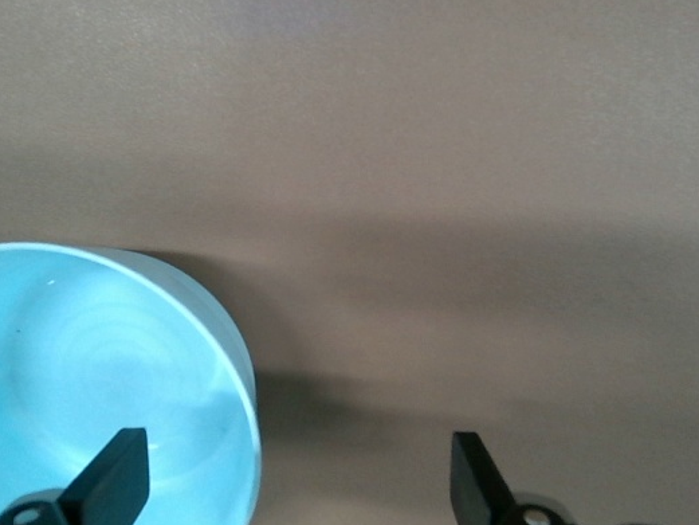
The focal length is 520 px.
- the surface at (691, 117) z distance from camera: 0.166 m
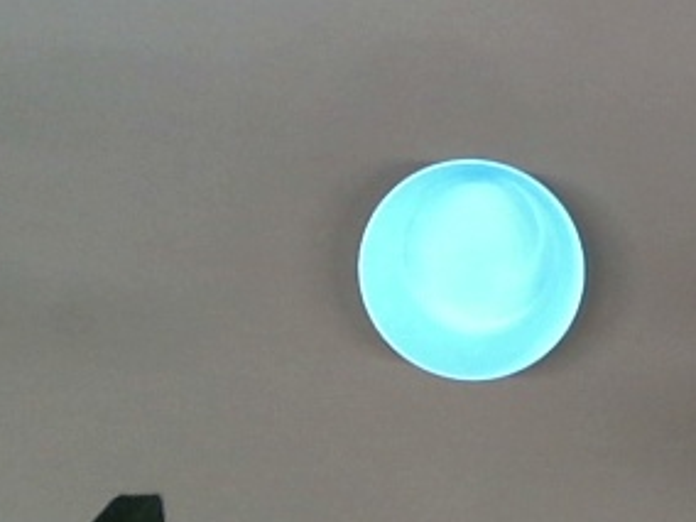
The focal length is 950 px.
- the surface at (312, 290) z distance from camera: 0.570 m
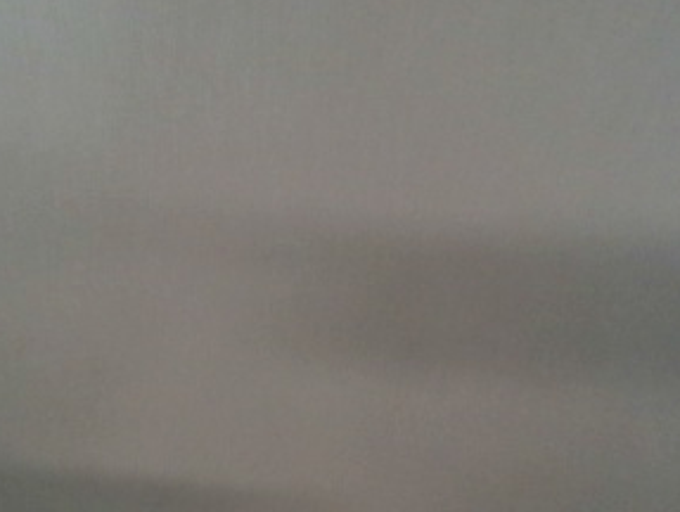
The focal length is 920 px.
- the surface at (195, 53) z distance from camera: 0.202 m
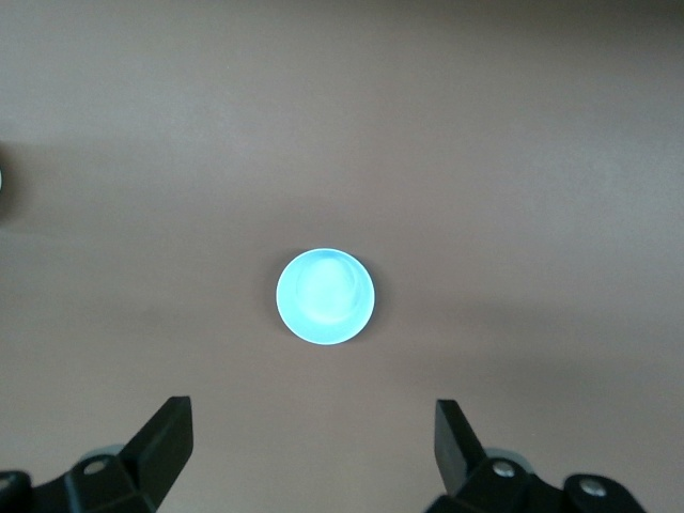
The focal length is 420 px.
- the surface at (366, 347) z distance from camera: 0.557 m
